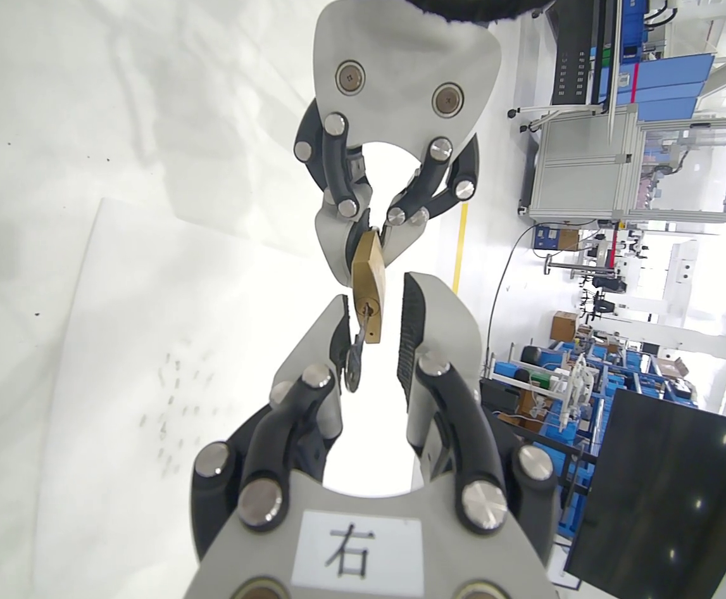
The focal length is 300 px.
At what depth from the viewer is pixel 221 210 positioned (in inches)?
9.81

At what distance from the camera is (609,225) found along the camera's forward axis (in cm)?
272.5

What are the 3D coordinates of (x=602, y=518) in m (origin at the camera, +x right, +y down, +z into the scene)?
(1.574, 1.436, 1.824)

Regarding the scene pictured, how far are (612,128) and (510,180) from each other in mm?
832

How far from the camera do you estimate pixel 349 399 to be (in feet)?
1.34

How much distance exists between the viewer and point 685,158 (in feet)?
7.16

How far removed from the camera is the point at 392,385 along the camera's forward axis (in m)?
0.47

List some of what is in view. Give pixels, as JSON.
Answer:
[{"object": "small brass padlock", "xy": [368, 283]}, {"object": "silver key", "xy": [355, 356]}]

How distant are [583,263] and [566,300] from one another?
3.062 feet

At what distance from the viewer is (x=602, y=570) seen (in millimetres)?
1818

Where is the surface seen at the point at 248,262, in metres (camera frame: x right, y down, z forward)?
(-0.102, -0.034, 0.272)

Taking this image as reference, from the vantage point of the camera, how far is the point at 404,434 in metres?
0.53

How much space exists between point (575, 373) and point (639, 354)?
3990mm

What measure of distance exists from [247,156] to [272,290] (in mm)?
122

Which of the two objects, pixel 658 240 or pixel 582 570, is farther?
pixel 658 240

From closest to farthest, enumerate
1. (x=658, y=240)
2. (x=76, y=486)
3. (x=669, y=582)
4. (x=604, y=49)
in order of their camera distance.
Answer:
(x=76, y=486) < (x=669, y=582) < (x=604, y=49) < (x=658, y=240)

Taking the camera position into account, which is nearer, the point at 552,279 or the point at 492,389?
the point at 492,389

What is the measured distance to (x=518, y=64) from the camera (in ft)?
7.80
